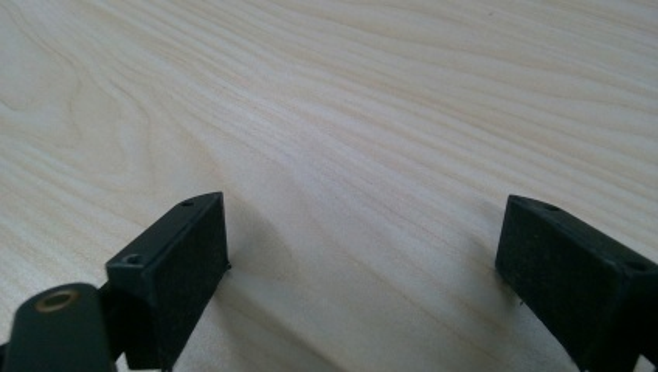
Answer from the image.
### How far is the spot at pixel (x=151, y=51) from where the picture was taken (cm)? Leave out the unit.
14.7

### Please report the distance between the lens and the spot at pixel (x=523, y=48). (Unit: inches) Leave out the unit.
5.8

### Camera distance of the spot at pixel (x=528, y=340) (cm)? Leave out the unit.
9.0

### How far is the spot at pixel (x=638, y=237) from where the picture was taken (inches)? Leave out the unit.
4.1

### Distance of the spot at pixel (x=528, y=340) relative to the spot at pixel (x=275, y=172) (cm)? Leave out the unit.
9.0

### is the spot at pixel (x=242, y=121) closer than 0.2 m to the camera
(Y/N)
Y.

